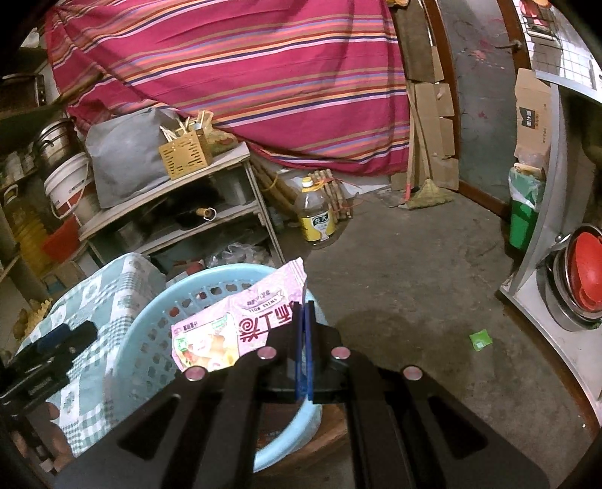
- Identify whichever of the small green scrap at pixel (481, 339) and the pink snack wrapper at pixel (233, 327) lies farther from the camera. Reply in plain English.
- The small green scrap is more distant.
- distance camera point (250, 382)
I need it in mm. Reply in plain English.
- Looks like 63 millimetres.
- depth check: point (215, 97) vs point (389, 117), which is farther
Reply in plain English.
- Point (389, 117) is further.
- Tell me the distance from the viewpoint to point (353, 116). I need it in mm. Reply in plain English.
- Roughly 1033 millimetres.
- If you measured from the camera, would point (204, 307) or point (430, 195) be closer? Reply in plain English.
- The closer one is point (204, 307).
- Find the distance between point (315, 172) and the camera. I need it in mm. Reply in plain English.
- Roughly 1075 millimetres from the viewpoint.
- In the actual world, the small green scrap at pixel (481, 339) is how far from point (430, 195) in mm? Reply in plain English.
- The distance is about 895 millimetres.
